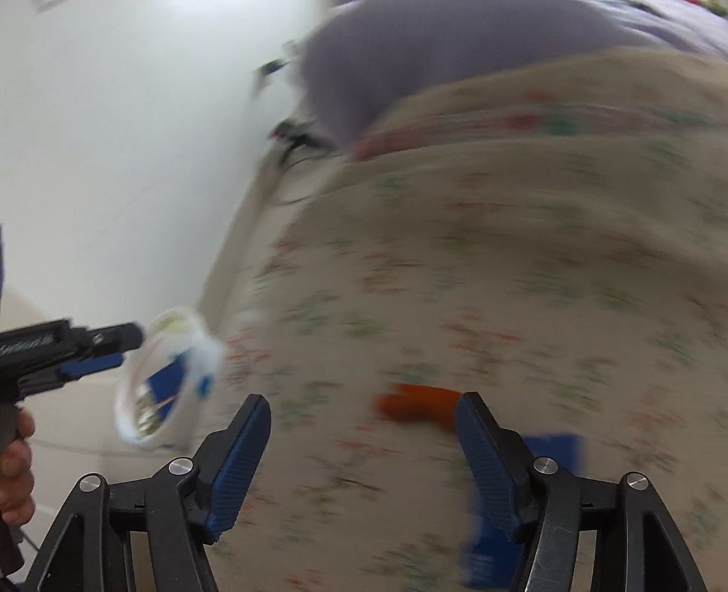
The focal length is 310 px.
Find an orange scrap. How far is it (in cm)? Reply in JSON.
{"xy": [421, 405], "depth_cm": 17.7}
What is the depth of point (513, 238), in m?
0.20
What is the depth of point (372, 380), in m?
0.20
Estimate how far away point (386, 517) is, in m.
0.15
